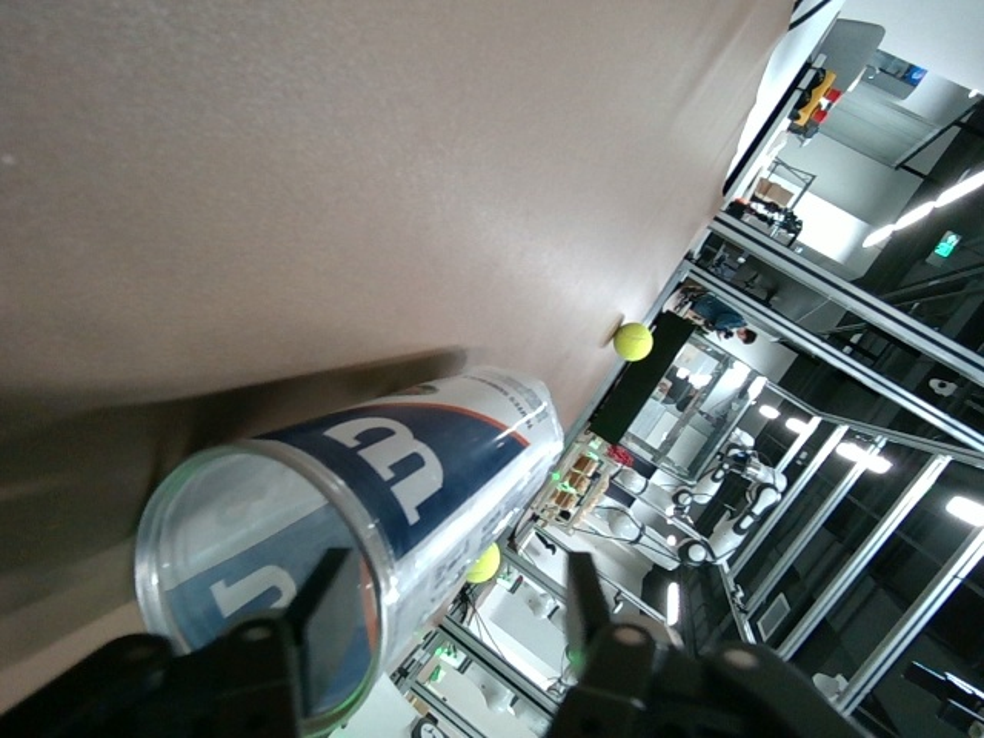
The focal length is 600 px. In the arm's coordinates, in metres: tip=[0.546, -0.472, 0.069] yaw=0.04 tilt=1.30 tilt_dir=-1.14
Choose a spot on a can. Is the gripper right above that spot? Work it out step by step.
Can: pixel (414, 462)
Spot straight below the gripper: (434, 582)
Gap right in the picture ≈ 0.023 m, ignoring height (the point only appears left of the landing spot because of the viewpoint)
Gap up in the picture ≈ 0.006 m
Picture right, in the arm's axes = (cos(yaw), sin(yaw)) = (cos(0.04), sin(0.04)) = (0.999, 0.040)
Picture up, in the arm's axes = (-sin(yaw), cos(yaw)) = (-0.040, 0.999)
Move = gap right × picture right + gap up × picture up = 0.023 × (0.999, 0.040) + 0.006 × (-0.040, 0.999) = (0.023, 0.007) m
New position = tip + move = (0.546, -0.472) + (0.023, 0.007) = (0.569, -0.465) m
Length of the move = √(0.023² + 0.007²) = 0.024 m
Lined up (within 0.02 m)? 0.024 ≥ 0.02, so no
